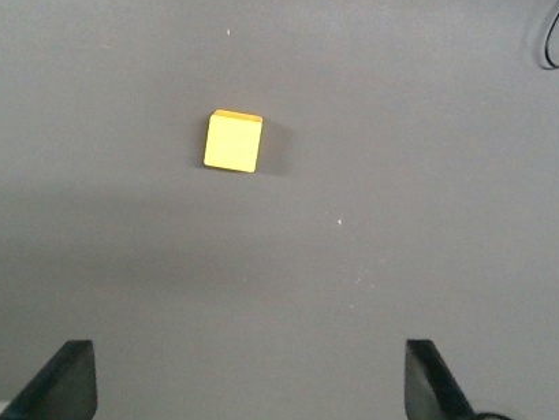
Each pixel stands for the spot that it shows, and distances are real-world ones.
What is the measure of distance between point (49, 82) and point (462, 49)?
436mm

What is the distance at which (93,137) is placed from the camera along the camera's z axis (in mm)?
563

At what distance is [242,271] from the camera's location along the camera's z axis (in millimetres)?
609

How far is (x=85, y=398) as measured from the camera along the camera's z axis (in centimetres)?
15.0

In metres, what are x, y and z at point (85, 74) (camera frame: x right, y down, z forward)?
(-0.204, -0.142, 0.544)

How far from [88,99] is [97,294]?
0.223 metres

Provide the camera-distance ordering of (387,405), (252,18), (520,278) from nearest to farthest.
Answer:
(252,18) < (520,278) < (387,405)

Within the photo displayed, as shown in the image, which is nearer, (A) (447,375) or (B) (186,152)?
(A) (447,375)

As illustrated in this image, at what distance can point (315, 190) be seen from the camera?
58.5 cm

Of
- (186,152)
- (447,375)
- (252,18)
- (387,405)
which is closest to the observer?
(447,375)

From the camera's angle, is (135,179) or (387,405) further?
(387,405)

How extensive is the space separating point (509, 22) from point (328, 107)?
8.14 inches

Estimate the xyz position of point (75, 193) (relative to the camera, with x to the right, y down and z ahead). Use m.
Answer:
(-0.224, -0.019, 0.580)

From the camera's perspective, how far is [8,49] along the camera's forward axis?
536 mm

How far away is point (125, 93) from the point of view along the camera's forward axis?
0.550m

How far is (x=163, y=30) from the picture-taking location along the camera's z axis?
53.3 cm

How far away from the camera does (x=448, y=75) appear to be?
552 millimetres

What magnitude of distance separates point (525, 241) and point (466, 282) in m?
0.081

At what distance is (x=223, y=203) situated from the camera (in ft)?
1.923

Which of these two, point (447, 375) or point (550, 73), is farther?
point (550, 73)

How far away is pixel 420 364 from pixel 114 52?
0.496 metres

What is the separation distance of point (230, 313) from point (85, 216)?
0.649 ft

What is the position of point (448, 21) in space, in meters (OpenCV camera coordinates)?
(0.176, -0.196, 0.536)
